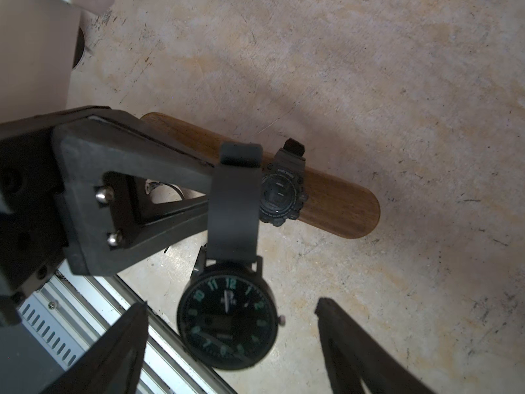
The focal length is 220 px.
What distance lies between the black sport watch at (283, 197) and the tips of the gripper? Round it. About 0.12 m
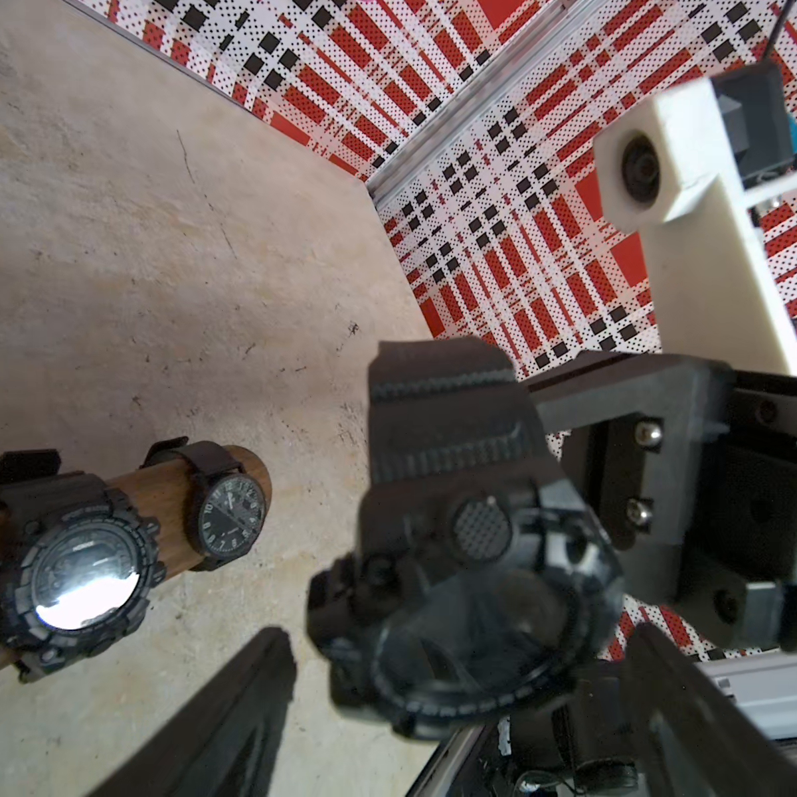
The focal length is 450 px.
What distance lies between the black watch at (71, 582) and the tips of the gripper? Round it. About 0.15 m
